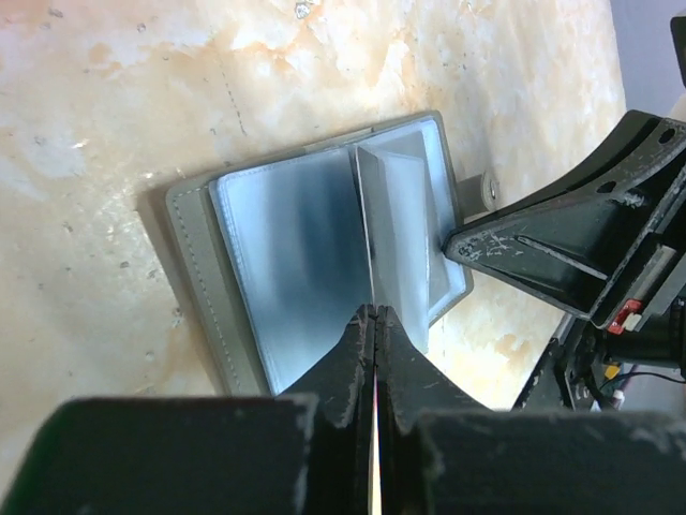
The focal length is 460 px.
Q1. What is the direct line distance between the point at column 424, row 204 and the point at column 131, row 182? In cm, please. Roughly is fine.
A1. 13

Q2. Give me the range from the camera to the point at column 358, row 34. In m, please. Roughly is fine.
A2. 0.21

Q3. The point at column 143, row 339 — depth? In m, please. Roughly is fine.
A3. 0.14

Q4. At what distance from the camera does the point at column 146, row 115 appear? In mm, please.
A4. 144

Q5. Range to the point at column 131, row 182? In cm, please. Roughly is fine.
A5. 14

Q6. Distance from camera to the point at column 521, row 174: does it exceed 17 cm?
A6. Yes

